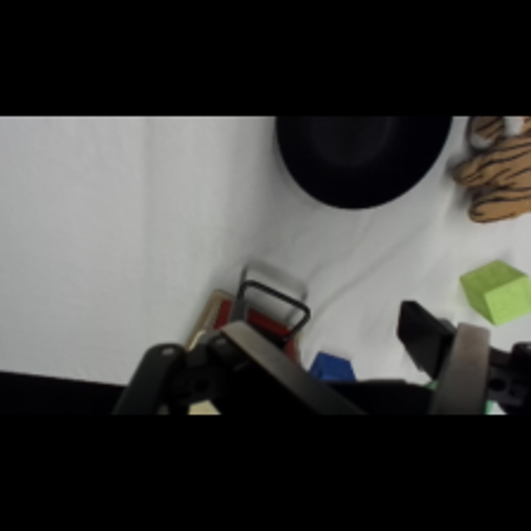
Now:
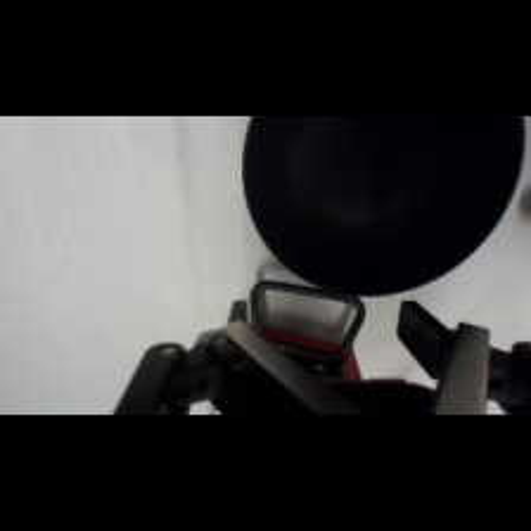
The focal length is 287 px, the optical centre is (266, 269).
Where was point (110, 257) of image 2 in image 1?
[138, 165]
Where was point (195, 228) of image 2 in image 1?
[217, 151]
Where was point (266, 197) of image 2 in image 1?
[284, 131]
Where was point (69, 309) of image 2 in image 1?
[90, 207]
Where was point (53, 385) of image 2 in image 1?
[60, 277]
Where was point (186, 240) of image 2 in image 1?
[208, 160]
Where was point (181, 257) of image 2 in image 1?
[201, 173]
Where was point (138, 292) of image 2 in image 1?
[158, 199]
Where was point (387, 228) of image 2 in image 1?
[360, 172]
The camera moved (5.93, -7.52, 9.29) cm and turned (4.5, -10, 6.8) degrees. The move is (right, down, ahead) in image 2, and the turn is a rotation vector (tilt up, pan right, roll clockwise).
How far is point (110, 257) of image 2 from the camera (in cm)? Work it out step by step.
Match in image 1: (138, 165)
Lens distortion: small
Corrected for the turn = (138, 165) rotated by (-4.5, 10, -6.8) degrees = (187, 207)
Parallax in x = 187 - 110 = 77 px
Pixels from centre = 187 - 266 = -79 px
Depth = (focal length * move right - pixels from centre * move ahead) / parallax = (287 * 5.93 - (-79) * 9.29) / 77 = (1701.91 - (-733.91)) / 77 = 2435.82 / 77 = 31.6 cm
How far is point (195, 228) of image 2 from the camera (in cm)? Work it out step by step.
Match in image 1: (217, 151)
Lens distortion: small
Corrected for the turn = (217, 151) rotated by (-4.5, 10, -6.8) degrees = (256, 182)
Parallax in x = 256 - 195 = 61 px
Pixels from centre = 256 - 266 = -10 px
Depth = (focal length * move right - pixels from centre * move ahead) / parallax = (287 * 5.93 - (-10) * 9.29) / 61 = (1701.91 - (-92.9)) / 61 = 1794.81 / 61 = 29.4 cm
